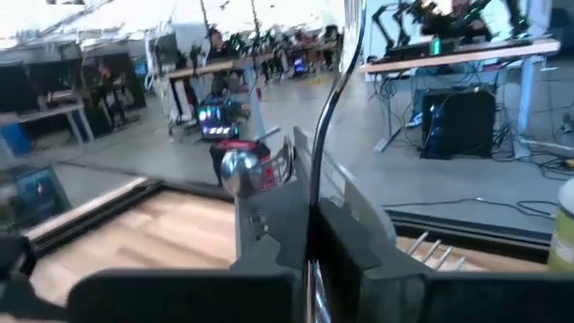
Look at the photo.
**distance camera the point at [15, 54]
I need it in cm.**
393.4 cm.

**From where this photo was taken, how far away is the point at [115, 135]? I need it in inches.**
189.5 in.

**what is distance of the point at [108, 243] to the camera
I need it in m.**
0.563 m or so.

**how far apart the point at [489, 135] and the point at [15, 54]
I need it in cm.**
Best guess: 558.9 cm.

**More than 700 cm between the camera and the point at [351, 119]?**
No

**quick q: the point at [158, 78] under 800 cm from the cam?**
Yes

